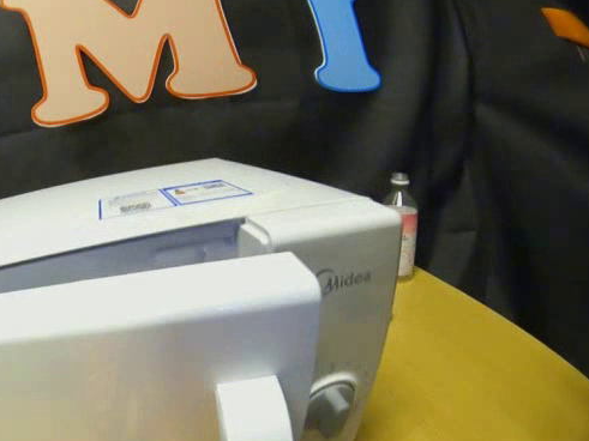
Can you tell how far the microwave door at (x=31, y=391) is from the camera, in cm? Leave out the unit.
8.6
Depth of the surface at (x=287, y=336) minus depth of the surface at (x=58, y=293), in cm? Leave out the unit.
2.0
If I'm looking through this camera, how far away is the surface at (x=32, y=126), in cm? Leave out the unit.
45.6
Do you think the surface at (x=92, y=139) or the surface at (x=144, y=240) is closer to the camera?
surface at (x=144, y=240)
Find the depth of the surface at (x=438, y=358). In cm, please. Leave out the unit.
42.4
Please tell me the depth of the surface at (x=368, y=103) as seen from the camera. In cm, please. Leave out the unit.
67.2
